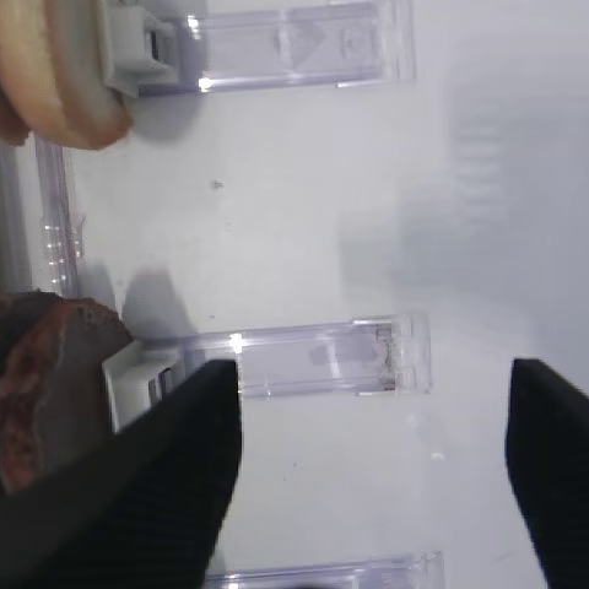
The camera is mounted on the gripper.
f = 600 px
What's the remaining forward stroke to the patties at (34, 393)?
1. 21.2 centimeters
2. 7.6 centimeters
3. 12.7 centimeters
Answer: 2
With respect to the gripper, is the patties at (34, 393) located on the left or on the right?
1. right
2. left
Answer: 2
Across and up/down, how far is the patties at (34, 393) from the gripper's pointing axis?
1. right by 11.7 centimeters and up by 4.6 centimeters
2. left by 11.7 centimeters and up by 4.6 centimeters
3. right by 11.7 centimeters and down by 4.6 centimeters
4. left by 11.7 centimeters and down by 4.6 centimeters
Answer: 4
